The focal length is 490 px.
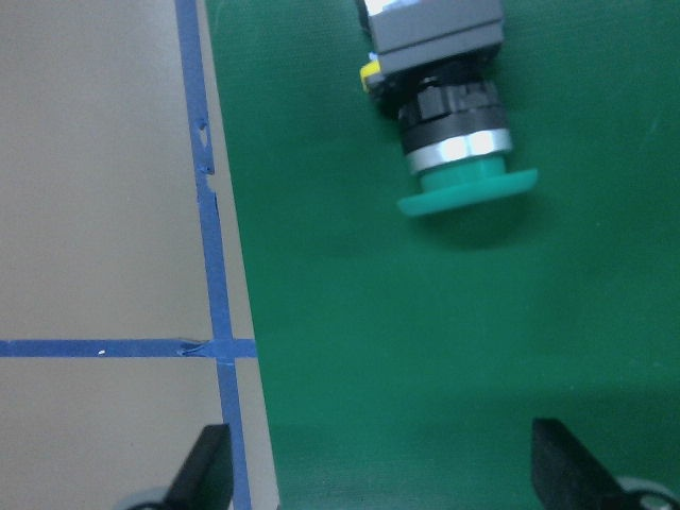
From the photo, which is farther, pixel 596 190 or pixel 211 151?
pixel 211 151

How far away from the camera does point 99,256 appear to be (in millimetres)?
251

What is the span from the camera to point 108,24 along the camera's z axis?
9.08 inches

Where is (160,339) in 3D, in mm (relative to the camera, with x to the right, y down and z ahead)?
(-96, 45, 254)

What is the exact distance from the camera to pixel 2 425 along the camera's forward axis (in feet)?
0.913

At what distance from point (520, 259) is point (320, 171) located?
0.229 feet

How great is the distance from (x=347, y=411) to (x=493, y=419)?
0.162ft

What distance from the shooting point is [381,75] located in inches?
5.55

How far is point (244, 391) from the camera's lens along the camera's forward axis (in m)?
0.252

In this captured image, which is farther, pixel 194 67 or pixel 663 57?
pixel 194 67

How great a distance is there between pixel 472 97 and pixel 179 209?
0.158 metres

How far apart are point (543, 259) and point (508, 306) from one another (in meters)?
0.018

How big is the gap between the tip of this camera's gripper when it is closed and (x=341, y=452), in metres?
0.022

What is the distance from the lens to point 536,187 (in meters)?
0.151

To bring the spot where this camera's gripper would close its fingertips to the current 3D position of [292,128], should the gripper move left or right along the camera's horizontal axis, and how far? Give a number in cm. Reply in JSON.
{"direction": "left", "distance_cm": 2.8}

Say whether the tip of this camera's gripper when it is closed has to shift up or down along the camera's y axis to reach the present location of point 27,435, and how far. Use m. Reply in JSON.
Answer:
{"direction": "down", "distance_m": 0.044}

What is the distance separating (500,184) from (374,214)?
4.1cm

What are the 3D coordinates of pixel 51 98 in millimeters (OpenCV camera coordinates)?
(-145, -76, 241)

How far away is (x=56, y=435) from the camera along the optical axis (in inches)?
10.77

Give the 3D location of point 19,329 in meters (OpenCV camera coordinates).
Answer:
(-0.178, 0.043, 0.266)

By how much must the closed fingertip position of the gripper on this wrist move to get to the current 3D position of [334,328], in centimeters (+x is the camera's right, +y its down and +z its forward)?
(-1.5, -3.4, 0.7)

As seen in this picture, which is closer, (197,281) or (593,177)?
(593,177)

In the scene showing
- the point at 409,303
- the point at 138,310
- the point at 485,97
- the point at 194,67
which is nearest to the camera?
the point at 485,97

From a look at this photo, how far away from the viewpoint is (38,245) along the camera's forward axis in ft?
0.838

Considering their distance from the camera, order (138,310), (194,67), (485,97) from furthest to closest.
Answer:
(138,310) → (194,67) → (485,97)

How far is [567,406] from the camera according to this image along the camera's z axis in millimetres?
161

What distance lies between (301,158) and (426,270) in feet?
0.179
